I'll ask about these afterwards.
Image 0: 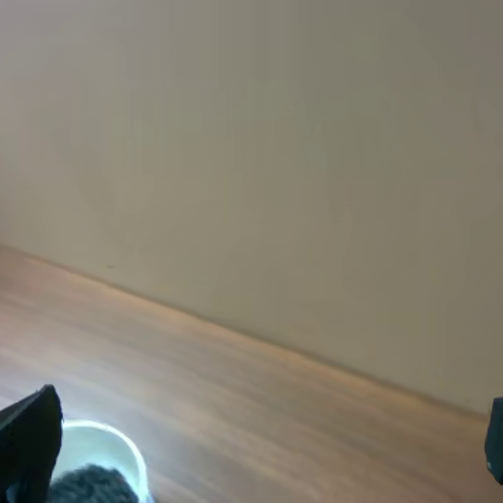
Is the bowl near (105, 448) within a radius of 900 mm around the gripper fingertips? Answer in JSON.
{"value": true}

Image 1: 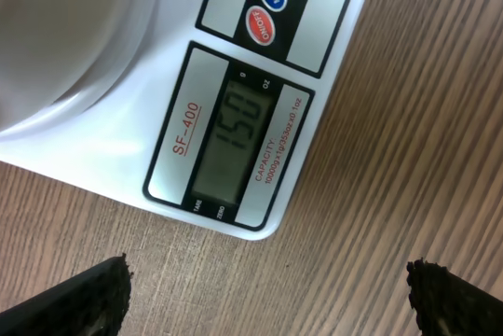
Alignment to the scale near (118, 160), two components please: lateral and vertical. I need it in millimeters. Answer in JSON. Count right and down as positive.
{"right_mm": -65, "down_mm": -21}

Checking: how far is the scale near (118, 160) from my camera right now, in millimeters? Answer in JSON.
{"value_mm": 125}

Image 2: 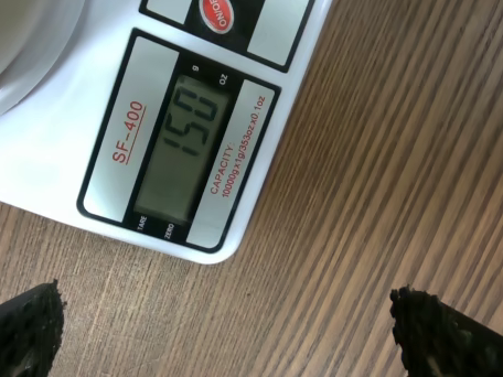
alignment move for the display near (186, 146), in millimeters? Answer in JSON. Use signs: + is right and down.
{"right_mm": -17, "down_mm": -26}

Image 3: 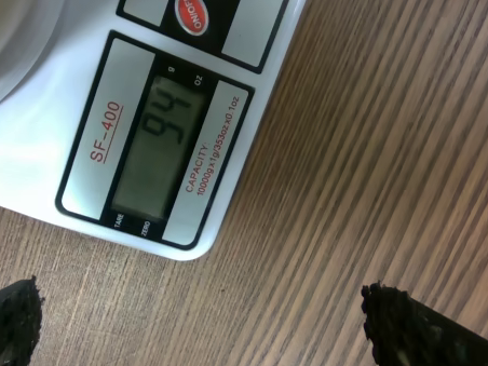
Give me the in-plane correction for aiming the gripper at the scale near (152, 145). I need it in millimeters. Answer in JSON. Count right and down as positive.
{"right_mm": -21, "down_mm": -26}

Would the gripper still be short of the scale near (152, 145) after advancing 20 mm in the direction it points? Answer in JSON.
{"value": true}

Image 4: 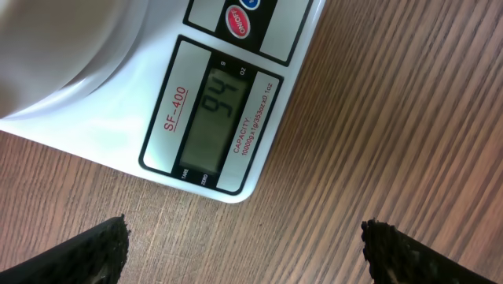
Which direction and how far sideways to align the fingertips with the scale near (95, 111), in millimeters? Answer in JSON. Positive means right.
{"right_mm": -75}

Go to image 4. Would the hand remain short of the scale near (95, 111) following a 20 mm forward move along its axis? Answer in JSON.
{"value": true}

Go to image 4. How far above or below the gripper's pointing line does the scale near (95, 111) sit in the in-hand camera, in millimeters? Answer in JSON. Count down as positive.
{"down_mm": -32}

